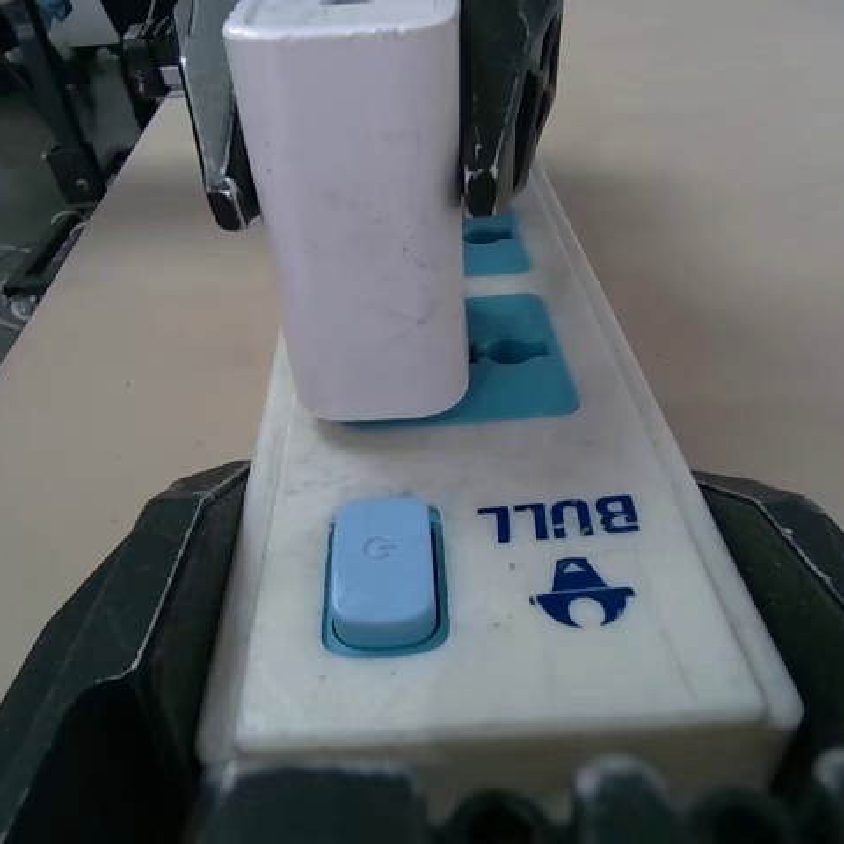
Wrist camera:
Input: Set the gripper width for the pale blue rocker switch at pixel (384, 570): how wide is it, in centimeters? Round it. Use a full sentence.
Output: From the image, the width of the pale blue rocker switch at pixel (384, 570) is estimated at 1 cm.
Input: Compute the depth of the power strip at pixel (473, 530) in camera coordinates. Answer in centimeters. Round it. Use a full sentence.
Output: From the lens, the power strip at pixel (473, 530) is about 8 cm away.
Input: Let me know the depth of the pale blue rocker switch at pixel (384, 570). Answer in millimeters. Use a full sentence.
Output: The pale blue rocker switch at pixel (384, 570) appears at a camera distance of 70 mm.
